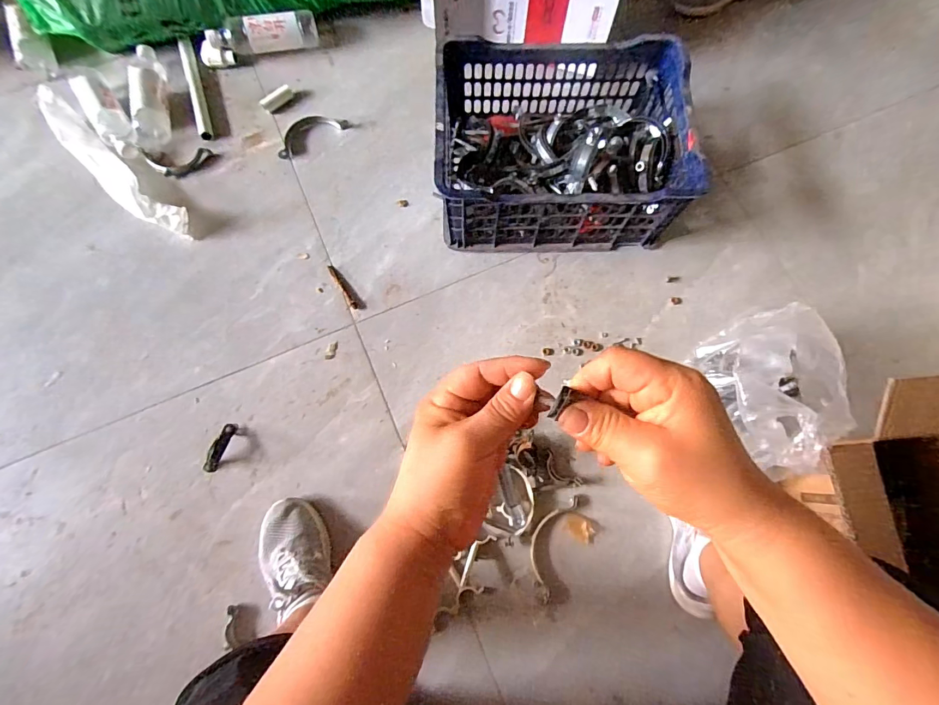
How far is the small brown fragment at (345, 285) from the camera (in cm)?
80.1
